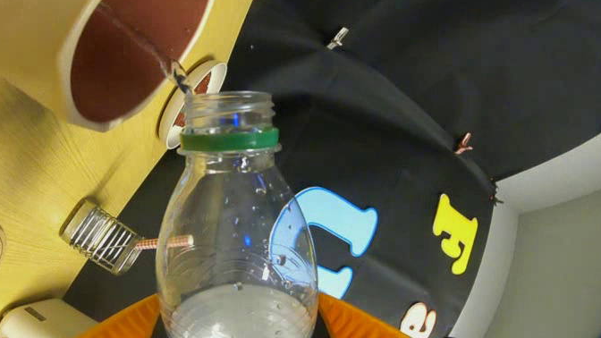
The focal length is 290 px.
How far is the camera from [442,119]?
3.982 feet

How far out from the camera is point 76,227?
0.984 feet

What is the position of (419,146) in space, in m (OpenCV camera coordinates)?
(0.496, -0.106, 1.147)

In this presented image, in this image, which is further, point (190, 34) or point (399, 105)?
point (399, 105)

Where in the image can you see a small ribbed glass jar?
[102, 237]

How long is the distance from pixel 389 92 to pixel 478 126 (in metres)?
0.498

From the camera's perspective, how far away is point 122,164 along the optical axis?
426mm

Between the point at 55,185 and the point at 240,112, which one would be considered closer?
the point at 240,112

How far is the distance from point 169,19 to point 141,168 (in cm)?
52.1

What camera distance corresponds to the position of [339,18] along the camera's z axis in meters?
0.916

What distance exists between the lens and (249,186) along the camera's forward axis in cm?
9.4

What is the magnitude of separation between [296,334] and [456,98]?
1.275 m

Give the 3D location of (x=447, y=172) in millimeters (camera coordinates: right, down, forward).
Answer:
(657, 14, 1187)

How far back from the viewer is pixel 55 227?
28.9 centimetres

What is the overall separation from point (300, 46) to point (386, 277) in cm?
93.4

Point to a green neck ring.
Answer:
[231, 141]

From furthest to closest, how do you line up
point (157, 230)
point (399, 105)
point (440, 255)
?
1. point (399, 105)
2. point (440, 255)
3. point (157, 230)

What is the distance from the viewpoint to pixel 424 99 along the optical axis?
1.153m

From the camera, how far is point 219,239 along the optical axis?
0.293ft
